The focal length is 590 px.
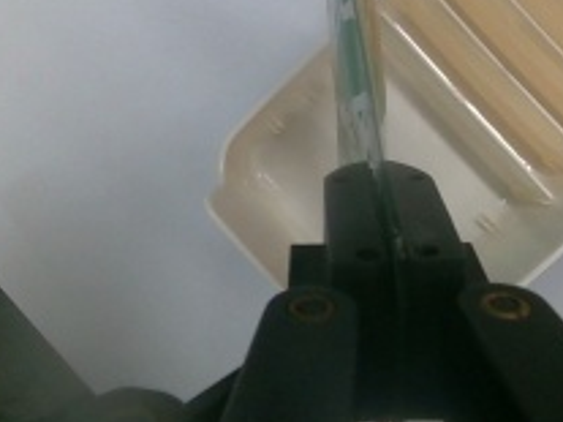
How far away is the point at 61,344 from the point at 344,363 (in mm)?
360

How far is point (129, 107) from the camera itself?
361mm

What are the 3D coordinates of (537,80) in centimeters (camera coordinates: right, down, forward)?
(13.6, -6.9, 30.1)

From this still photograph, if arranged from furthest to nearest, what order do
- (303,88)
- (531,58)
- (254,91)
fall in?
(254,91)
(303,88)
(531,58)

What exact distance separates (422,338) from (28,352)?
0.49 meters

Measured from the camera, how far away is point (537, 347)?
2.53 inches

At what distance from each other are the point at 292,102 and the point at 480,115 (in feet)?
0.35

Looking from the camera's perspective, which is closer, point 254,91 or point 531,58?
point 531,58

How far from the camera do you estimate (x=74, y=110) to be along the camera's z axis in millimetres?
366

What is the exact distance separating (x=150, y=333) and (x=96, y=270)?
0.169 feet

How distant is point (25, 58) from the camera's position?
36.5cm

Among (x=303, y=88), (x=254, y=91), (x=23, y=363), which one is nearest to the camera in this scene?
(x=303, y=88)

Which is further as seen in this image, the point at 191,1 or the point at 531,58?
the point at 191,1

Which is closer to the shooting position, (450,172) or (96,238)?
(450,172)

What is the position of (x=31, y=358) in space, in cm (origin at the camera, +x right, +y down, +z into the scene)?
(-20.5, 12.0, 51.0)

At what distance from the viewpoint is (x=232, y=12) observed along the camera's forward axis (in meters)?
0.35

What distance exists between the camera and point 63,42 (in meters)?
0.36

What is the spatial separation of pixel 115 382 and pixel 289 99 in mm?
210

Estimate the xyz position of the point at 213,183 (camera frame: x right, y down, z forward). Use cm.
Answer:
(-4.0, -1.7, 36.1)

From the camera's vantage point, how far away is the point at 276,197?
1.155ft

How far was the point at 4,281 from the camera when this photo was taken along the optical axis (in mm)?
387

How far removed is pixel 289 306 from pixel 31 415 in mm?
555

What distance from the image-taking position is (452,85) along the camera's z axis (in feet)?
1.05
